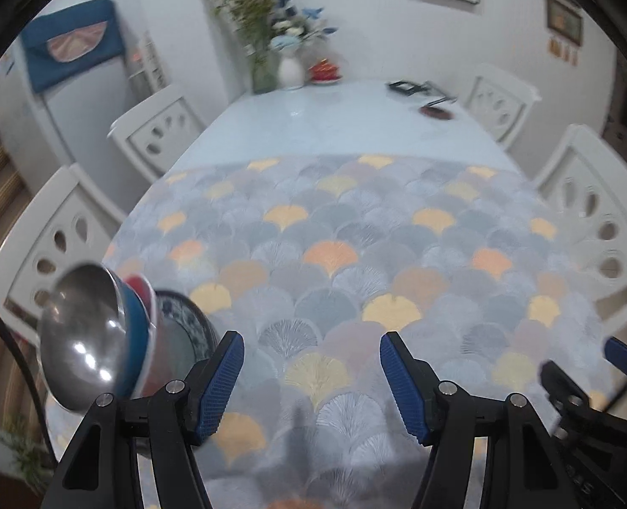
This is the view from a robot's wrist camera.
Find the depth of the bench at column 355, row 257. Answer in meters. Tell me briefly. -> About 0.281 m.
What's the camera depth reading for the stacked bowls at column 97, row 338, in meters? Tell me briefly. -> 0.144 m, roughly.
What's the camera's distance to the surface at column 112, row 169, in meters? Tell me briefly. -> The depth is 0.826 m.
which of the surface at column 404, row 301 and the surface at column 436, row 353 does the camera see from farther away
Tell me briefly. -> The surface at column 404, row 301, by depth.
